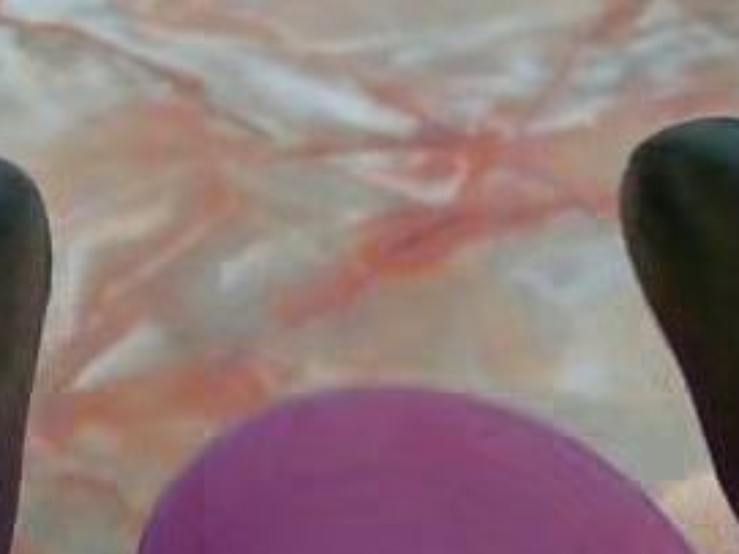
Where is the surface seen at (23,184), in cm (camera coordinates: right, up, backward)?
(-3.0, 0.8, -9.4)

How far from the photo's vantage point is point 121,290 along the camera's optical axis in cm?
30.6

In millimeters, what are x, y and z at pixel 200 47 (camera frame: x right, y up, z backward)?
(-65, 88, -417)

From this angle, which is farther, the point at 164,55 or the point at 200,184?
the point at 164,55

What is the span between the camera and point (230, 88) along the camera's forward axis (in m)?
0.397

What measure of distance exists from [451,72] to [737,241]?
0.342 metres

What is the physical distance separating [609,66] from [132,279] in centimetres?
22.3

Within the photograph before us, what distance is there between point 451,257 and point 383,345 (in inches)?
1.82

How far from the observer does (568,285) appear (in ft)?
1.101

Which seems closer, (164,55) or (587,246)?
(587,246)

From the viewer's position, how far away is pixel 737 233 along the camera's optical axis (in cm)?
9.1

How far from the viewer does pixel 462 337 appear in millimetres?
311

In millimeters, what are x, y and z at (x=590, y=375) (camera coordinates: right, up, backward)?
(58, -26, -307)

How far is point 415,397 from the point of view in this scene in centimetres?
16.6

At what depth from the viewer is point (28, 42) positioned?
40.5 centimetres

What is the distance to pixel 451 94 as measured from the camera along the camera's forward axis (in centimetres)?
41.2

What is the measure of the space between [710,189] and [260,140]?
288mm

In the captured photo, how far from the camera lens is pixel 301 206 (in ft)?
1.141

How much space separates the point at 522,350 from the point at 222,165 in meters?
0.116

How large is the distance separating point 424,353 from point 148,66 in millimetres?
168

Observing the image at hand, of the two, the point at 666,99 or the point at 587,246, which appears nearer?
the point at 587,246
